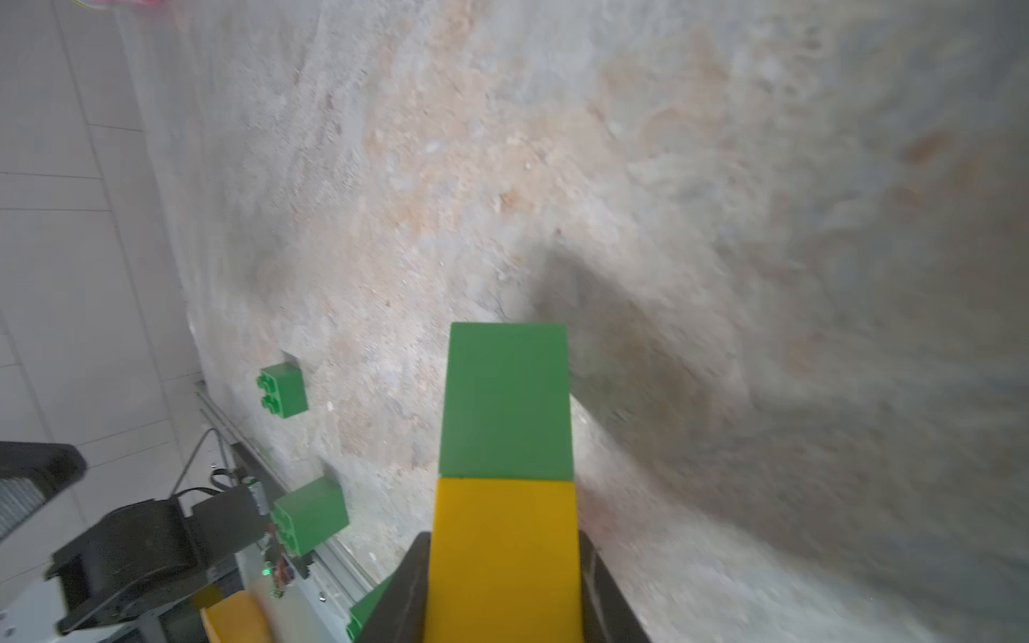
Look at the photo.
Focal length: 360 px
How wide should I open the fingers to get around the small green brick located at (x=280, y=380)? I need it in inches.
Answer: Approximately 1.3 inches.
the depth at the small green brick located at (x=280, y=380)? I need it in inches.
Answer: Approximately 10.7 inches.
